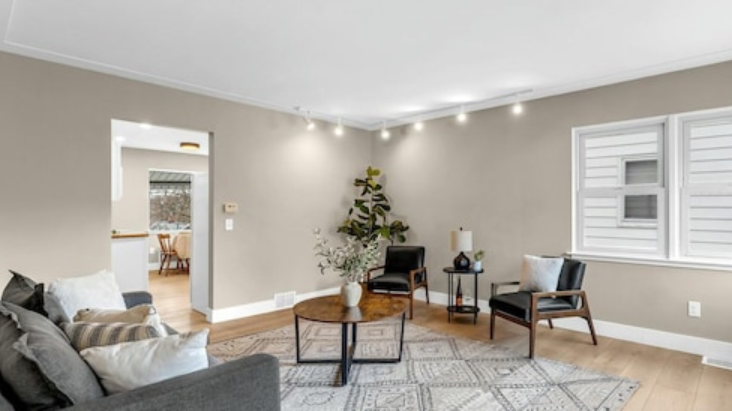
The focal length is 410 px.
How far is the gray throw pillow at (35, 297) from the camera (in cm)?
223.6
